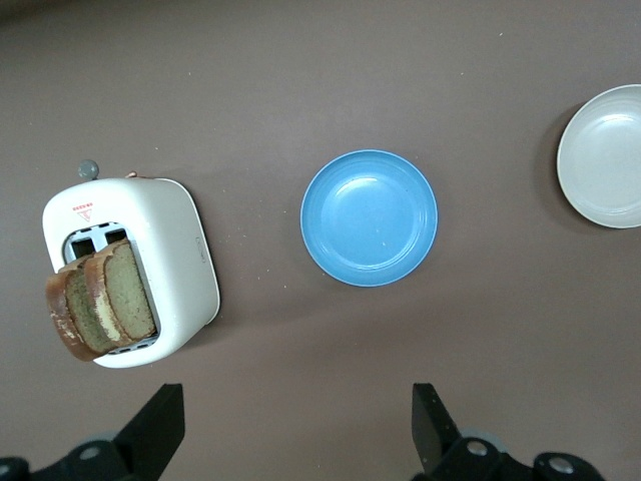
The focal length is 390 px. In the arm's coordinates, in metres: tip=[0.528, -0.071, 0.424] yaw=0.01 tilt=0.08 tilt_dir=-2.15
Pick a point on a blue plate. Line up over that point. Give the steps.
Blue plate: at (368, 210)
Going straight down, the gripper lands at: (329, 242)
Offset right in the image: about 0.057 m
Offset up in the image: about 0.047 m
Image right, in the arm's axes = (cos(yaw), sin(yaw)) = (cos(0.01), sin(0.01)) = (1.000, 0.010)
Image up, in the arm's axes = (-sin(yaw), cos(yaw)) = (-0.010, 1.000)
Move = offset right * image right + offset up * image up = 0.057 * (1.000, 0.010) + 0.047 * (-0.010, 1.000) = (0.057, 0.048) m
Target = tip + move = (0.528, -0.071) + (0.057, 0.048) = (0.585, -0.023) m
Length of the move = sqrt(0.057^2 + 0.048^2) = 0.075 m
Lined up already (within 0.02 m)? 0.075 >= 0.02, so no
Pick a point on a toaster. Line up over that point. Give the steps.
Toaster: at (152, 212)
Going straight down, the gripper lands at: (329, 242)
Offset right in the image: about -0.201 m
Offset up in the image: about 0.058 m
Image right, in the arm's axes = (cos(yaw), sin(yaw)) = (cos(0.01), sin(0.01)) = (1.000, 0.010)
Image up, in the arm's axes = (-sin(yaw), cos(yaw)) = (-0.010, 1.000)
Move = offset right * image right + offset up * image up = -0.201 * (1.000, 0.010) + 0.058 * (-0.010, 1.000) = (-0.202, 0.056) m
Target = tip + move = (0.528, -0.071) + (-0.202, 0.056) = (0.326, -0.015) m
Length of the move = sqrt((-0.202)^2 + 0.056^2) = 0.210 m
Lined up already (within 0.02 m)? 0.210 >= 0.02, so no
